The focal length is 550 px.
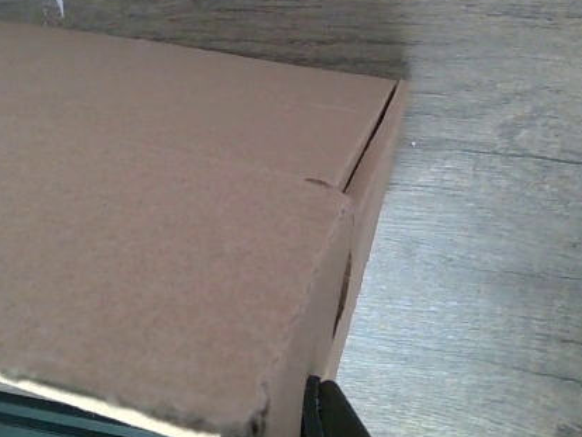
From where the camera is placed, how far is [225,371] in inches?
2.81

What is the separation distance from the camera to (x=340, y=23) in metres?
0.266

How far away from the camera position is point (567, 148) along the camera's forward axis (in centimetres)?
26.1

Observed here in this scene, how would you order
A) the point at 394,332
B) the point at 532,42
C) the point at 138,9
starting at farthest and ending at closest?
the point at 394,332
the point at 138,9
the point at 532,42

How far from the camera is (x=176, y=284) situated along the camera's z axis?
0.288ft

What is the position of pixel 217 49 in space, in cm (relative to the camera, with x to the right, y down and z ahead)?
(-3.8, -8.7, 28.3)

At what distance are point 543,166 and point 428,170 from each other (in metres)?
0.054

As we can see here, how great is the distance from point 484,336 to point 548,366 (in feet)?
0.123

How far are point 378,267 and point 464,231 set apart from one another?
0.049 metres

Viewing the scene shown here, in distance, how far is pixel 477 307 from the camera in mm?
294

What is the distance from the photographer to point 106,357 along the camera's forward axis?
72mm

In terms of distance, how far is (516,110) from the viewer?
0.261m

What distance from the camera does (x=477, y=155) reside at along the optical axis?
0.888ft

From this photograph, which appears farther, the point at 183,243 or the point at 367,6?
the point at 367,6

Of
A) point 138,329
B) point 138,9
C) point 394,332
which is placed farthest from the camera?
point 394,332

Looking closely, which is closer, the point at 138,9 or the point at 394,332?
the point at 138,9

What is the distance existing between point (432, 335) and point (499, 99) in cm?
13.1

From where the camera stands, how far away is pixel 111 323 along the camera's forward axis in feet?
0.256

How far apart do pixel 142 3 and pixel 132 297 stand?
242mm

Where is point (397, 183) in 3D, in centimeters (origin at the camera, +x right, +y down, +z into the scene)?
(5.5, -1.8, 28.4)

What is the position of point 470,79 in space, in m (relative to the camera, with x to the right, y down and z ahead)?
(0.085, -0.066, 0.261)

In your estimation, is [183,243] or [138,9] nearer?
[183,243]

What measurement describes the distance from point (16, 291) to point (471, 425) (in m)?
0.295
